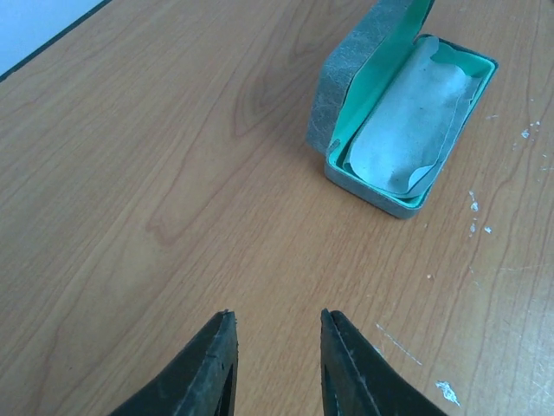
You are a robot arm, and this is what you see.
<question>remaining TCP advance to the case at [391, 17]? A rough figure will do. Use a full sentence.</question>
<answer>The fingertips would come level with the case at [391, 17] after a forward move of 5 inches.</answer>
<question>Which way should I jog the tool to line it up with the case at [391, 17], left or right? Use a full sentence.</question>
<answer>Measured against the claw, the case at [391, 17] lies right.</answer>
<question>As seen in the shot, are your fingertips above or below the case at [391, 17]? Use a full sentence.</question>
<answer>In the shot, the fingertips are below the case at [391, 17].</answer>
